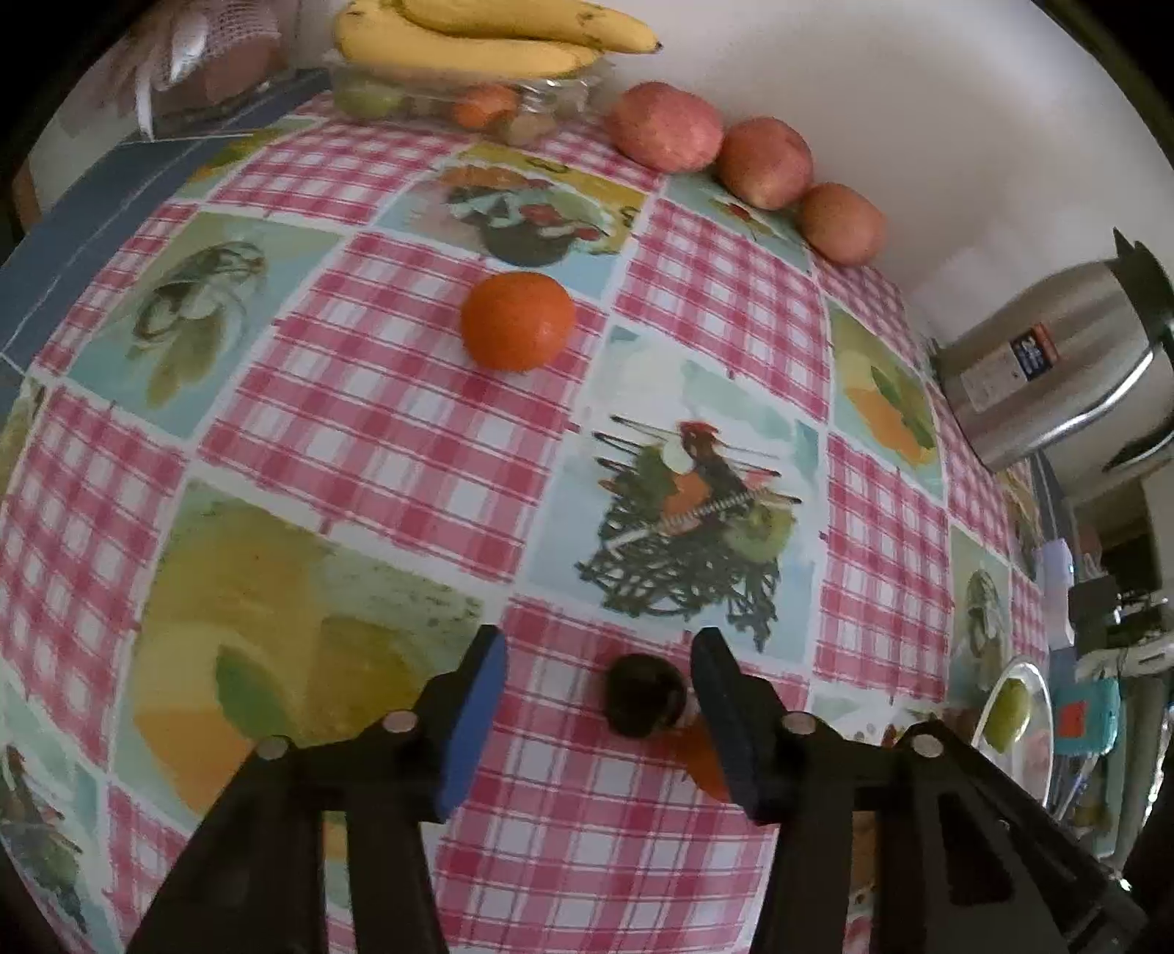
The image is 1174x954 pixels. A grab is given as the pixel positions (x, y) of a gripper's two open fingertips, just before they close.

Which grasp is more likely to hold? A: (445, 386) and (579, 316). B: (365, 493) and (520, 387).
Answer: A

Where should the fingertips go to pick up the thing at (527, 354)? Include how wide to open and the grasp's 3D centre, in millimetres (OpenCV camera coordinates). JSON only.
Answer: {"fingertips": [[394, 346], [621, 346]], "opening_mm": 82, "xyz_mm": [-29, -61, 146]}

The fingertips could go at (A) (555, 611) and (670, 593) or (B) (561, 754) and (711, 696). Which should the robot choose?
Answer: B

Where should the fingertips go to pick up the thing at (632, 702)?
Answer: [[619, 771], [650, 622]]

